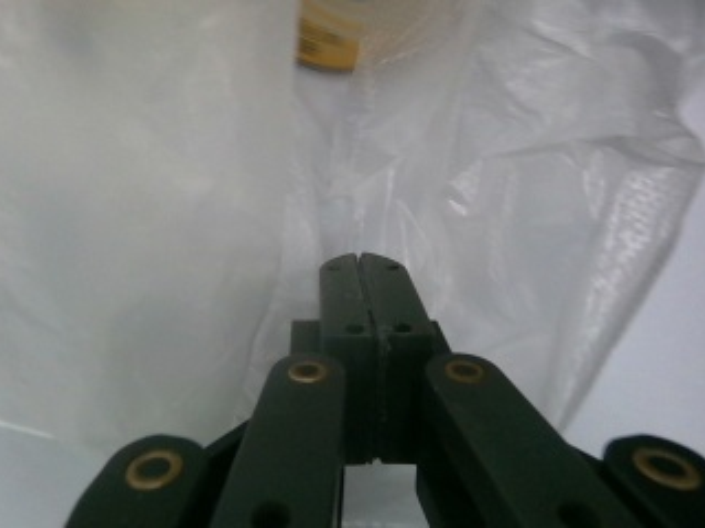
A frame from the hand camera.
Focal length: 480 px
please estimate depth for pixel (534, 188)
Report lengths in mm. 155 millimeters
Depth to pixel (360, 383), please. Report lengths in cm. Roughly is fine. 8 centimeters
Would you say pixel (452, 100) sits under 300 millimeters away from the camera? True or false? True
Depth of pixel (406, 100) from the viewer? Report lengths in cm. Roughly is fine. 15 centimeters
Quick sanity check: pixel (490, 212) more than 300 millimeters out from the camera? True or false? False
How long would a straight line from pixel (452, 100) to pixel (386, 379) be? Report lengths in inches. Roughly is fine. 4 inches
